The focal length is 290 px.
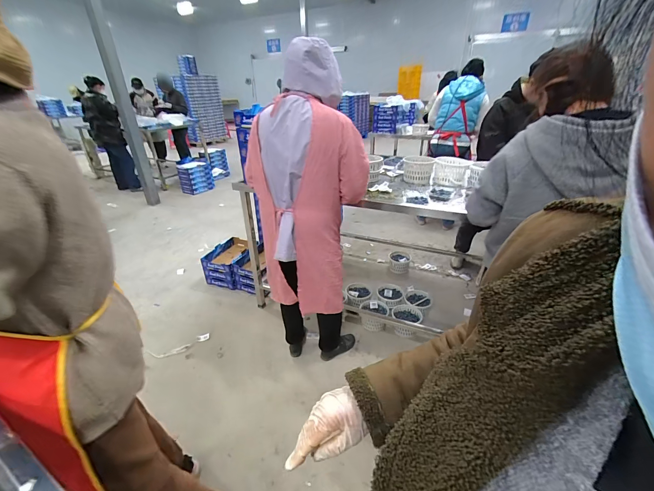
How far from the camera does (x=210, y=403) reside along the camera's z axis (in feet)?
4.227

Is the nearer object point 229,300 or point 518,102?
point 518,102

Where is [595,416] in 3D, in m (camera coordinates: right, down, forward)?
(0.138, 0.088, 0.150)

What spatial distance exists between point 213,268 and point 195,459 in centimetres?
113.7

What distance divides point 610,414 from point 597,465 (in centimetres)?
2.5

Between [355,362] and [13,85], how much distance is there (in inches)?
59.42

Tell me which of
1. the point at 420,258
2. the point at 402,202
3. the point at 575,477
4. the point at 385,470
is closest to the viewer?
the point at 575,477

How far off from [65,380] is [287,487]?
86.7 cm

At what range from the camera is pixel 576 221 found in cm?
21.1

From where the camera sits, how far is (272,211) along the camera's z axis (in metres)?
1.209

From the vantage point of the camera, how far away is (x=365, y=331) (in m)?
1.704

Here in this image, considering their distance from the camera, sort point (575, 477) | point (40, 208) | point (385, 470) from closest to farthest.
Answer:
point (575, 477)
point (385, 470)
point (40, 208)

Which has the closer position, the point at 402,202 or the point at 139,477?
the point at 139,477

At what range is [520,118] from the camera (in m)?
1.630

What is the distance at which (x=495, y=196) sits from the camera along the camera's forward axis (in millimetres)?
858

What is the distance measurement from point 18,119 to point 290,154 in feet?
2.344

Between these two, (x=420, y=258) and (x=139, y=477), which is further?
(x=420, y=258)

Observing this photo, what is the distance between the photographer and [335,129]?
1.011 meters

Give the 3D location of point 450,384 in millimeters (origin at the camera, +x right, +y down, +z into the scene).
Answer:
(95, 106, 225)

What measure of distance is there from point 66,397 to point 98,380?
0.161 ft

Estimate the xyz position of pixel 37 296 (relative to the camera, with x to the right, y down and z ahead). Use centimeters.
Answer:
(-47.1, 8.4, 47.8)

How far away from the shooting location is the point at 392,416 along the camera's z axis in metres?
0.365

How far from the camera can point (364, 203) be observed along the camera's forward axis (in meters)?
1.260
